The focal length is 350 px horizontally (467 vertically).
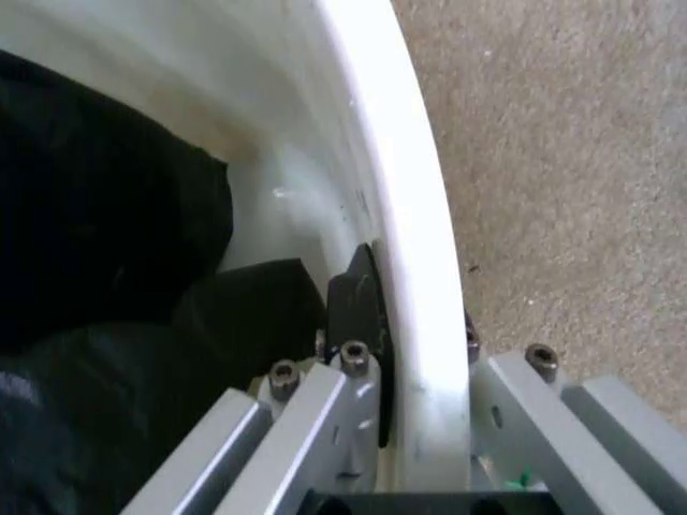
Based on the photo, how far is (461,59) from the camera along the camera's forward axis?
298 millimetres

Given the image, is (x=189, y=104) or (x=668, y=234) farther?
(x=668, y=234)

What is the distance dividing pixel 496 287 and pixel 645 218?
120mm

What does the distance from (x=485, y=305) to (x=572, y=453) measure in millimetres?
253

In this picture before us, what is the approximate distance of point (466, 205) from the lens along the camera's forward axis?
0.299 m

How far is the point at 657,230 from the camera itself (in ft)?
0.895

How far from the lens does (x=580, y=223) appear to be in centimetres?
28.3

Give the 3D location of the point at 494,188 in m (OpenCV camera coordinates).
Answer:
(0.131, -0.044, 0.295)

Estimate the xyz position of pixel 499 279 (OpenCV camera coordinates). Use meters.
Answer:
(0.136, 0.014, 0.296)

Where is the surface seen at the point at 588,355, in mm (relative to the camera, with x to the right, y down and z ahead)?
(206, 61, 284)

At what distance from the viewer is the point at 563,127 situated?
284mm

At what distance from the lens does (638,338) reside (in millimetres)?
277

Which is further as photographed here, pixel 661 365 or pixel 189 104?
pixel 661 365

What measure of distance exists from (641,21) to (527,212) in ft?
0.451

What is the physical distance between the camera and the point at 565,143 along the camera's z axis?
11.17 inches

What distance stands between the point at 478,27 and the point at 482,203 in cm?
11.2

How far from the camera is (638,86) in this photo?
0.273 m

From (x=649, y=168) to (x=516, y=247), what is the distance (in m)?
0.109

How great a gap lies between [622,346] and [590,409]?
27.2 cm

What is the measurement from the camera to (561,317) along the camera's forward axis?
0.943 feet

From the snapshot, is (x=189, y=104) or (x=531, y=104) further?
(x=531, y=104)
